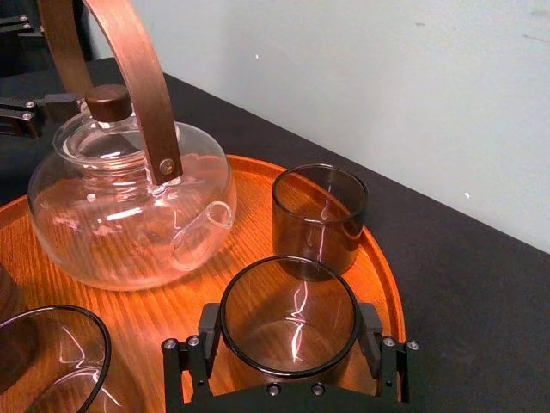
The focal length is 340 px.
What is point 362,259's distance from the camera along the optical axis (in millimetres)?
264

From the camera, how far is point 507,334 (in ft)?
0.72

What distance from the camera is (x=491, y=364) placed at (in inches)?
8.02

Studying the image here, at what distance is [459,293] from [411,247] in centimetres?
5.2

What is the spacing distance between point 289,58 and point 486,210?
0.27 meters

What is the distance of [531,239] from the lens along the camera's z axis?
11.42 inches

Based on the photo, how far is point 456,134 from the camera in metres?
0.30

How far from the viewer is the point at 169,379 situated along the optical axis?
138 mm

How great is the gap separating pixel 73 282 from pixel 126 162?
112 mm

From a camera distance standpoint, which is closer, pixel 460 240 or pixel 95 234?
pixel 95 234

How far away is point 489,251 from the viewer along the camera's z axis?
275 mm

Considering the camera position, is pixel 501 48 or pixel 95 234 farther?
pixel 501 48

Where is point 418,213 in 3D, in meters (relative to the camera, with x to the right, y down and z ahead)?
(0.131, 0.002, 0.314)

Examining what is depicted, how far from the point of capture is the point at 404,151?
345 millimetres

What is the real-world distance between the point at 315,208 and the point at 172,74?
490mm

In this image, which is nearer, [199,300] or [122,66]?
[122,66]

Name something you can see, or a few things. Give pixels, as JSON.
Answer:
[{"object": "glass", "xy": [288, 301]}]

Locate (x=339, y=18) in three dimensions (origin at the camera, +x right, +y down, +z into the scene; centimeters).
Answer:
(6.2, -19.2, 33.3)
